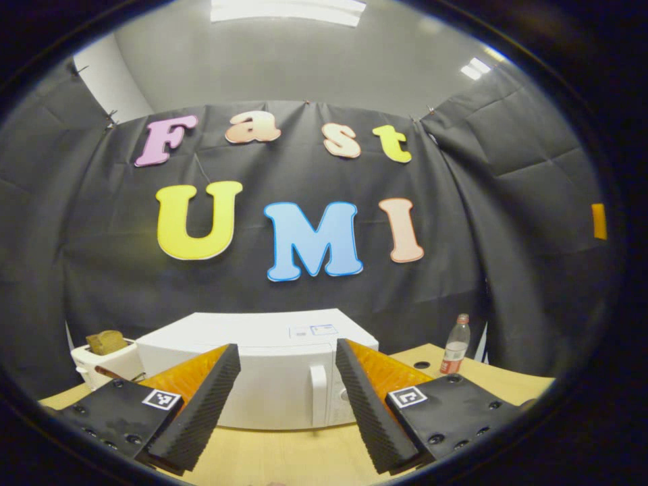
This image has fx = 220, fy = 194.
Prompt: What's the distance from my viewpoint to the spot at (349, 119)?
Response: 1050 mm.

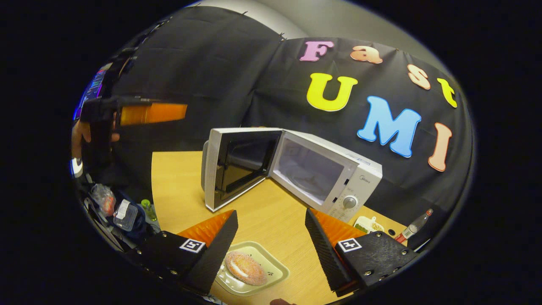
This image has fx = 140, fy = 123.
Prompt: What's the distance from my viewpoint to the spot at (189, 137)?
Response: 1156 mm.

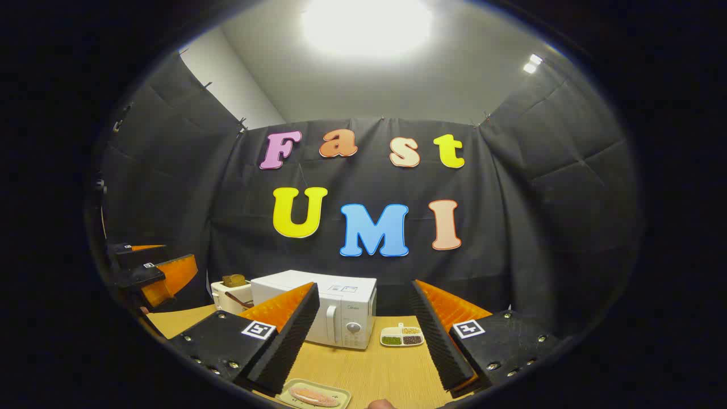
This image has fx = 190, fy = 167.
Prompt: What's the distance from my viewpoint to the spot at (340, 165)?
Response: 1037 mm.

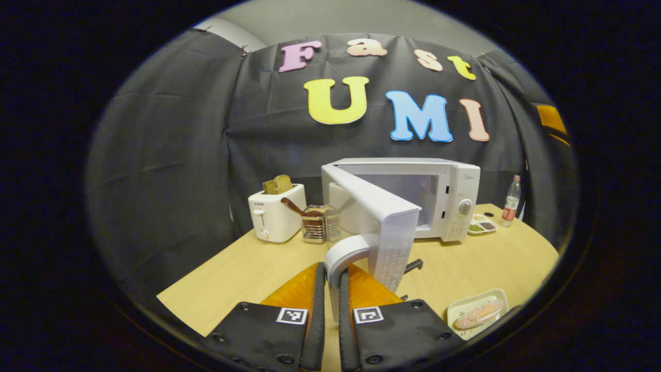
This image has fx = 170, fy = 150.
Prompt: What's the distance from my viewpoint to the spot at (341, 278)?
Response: 110 mm.

